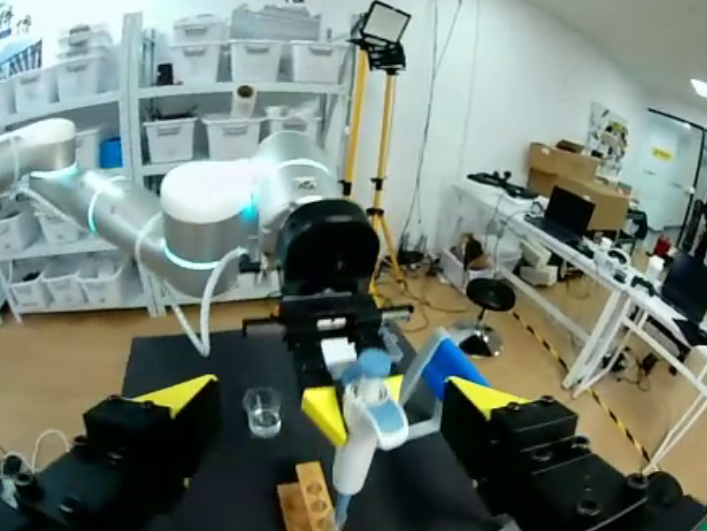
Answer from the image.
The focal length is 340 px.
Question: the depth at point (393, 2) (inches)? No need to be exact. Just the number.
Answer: 76

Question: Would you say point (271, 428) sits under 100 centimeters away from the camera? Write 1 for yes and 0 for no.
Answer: 1

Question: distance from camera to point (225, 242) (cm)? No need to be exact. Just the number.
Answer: 36

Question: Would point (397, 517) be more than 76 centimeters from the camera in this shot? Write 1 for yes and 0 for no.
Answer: 0

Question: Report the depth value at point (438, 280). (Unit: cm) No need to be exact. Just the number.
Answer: 273

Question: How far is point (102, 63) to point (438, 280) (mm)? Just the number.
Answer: 2807

